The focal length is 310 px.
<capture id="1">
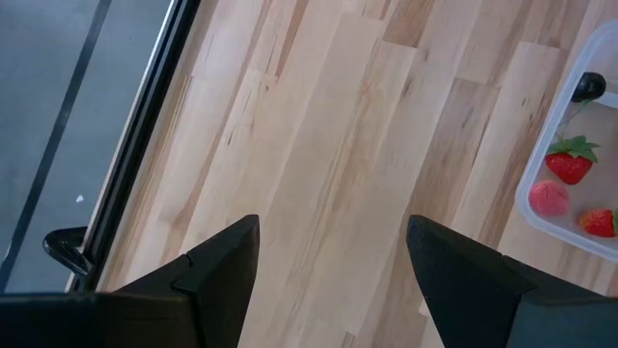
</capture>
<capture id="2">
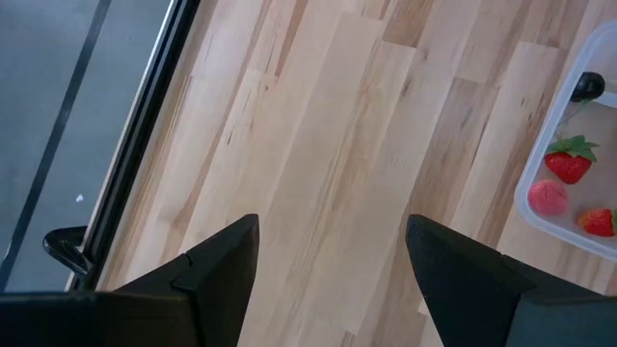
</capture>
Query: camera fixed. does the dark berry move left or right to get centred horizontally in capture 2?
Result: left
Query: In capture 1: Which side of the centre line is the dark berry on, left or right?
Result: right
